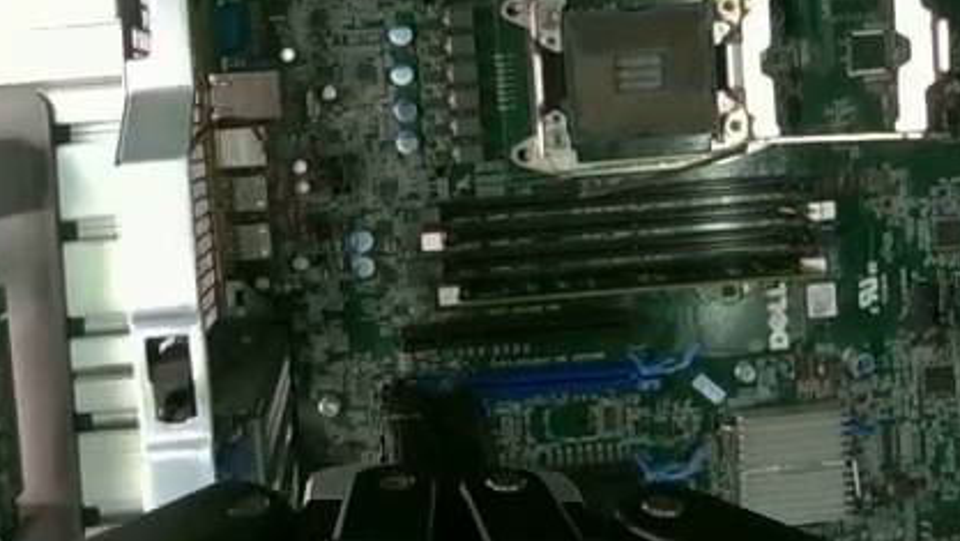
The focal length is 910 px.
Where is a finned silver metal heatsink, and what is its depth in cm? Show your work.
Location: (790, 450)
Endpoints: (736, 469), (846, 462)
Size in pixels = sqrt((846 - 736)^2 + (469 - 462)^2) = 110 px
True size ≈ 4.4 cm
Depth = focal length * true size / size in pixels = 910 * 4.4 / 110 = 36.4 cm
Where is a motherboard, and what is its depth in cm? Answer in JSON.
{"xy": [597, 139], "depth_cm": 35.3}
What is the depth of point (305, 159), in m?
0.347
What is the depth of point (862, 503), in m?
0.358
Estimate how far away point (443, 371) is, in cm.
35.5
